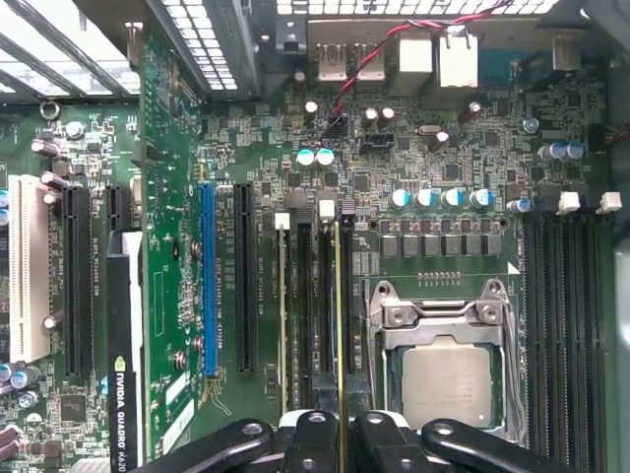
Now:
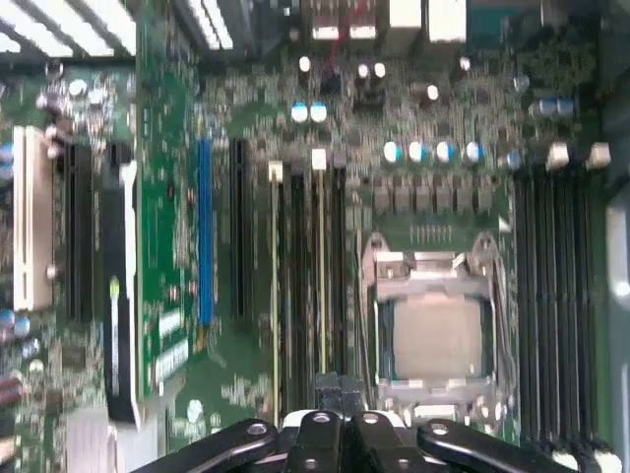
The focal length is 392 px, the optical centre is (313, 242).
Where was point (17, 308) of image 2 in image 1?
[13, 361]
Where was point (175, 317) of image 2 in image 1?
[181, 382]
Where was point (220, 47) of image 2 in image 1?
[223, 88]
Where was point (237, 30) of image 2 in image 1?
[242, 73]
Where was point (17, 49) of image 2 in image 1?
[11, 91]
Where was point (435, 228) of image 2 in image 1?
[444, 272]
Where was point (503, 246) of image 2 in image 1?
[512, 291]
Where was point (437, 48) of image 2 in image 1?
[446, 91]
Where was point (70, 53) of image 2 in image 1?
[66, 93]
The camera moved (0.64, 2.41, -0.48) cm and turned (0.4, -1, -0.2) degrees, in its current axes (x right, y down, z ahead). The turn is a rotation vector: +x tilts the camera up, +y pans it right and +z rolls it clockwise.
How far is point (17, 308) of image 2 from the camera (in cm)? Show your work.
Match in image 1: (13, 361)
Lens distortion: small
Corrected for the turn = (13, 361) rotated by (-0.4, 1, 0.2) degrees = (23, 361)
Parallax in y = 361 - 308 = 53 px
Pixels from centre = 361 - 242 = 119 px
Depth = (focal length × move down - pixels from centre × move ahead) / parallax = (392 × 2.41 - 119 × (-0.48)) / 53 = (944.72 - (-57.12)) / 53 = 1001.84 / 53 = 18.9 cm
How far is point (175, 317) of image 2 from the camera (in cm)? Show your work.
Match in image 1: (181, 382)
Lens distortion: small
Corrected for the turn = (181, 382) rotated by (-0.4, 1, 0.2) degrees = (188, 384)
Parallax in y = 384 - 317 = 67 px
Pixels from centre = 384 - 242 = 142 px
Depth = (focal length × move down - pixels from centre × move ahead) / parallax = (392 × 2.41 - 142 × (-0.48)) / 67 = (944.72 - (-68.16)) / 67 = 1012.88 / 67 = 15.1 cm
